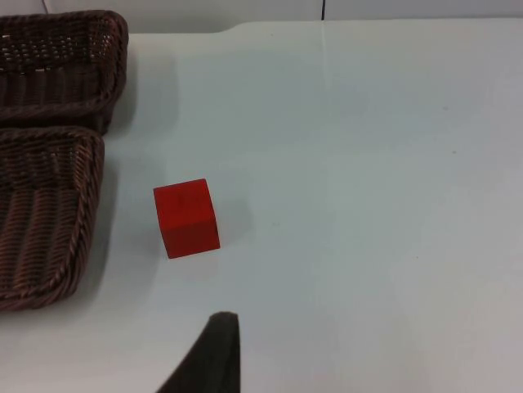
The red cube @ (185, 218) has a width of 48 millimeters.
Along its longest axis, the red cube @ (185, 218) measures 67 millimeters.
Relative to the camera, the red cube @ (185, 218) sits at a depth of 432 millimeters.
